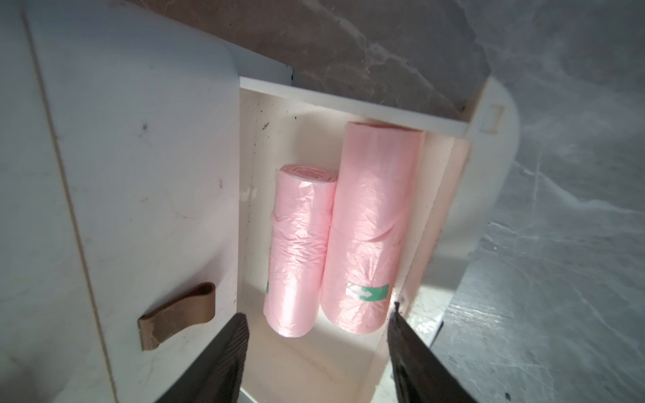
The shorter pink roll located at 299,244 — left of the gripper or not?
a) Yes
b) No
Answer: a
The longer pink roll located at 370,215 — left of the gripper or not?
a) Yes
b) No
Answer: b
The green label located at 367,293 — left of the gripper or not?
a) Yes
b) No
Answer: b
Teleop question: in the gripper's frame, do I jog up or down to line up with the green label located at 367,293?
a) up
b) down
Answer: b
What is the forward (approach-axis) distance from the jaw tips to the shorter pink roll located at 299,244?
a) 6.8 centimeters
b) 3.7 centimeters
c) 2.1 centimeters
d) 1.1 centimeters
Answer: a
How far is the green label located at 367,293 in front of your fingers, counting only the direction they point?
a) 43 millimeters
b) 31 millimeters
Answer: a
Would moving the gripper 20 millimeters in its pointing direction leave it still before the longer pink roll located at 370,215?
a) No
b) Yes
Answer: b
